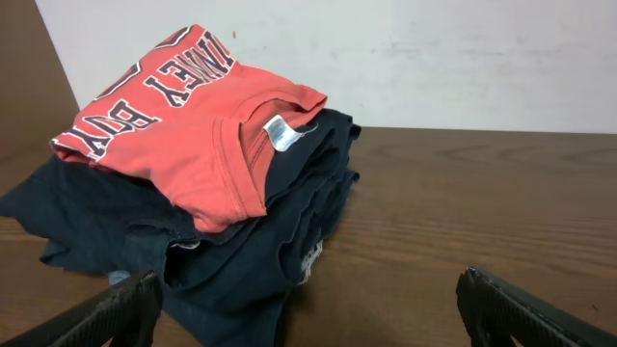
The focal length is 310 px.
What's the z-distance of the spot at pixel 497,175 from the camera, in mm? 457
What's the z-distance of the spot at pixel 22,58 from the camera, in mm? 545
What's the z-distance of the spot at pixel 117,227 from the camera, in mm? 211
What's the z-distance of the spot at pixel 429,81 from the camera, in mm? 557
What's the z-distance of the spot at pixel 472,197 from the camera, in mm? 413
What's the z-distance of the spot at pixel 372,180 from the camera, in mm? 448
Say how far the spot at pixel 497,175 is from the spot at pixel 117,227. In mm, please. 476
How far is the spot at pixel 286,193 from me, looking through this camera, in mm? 257
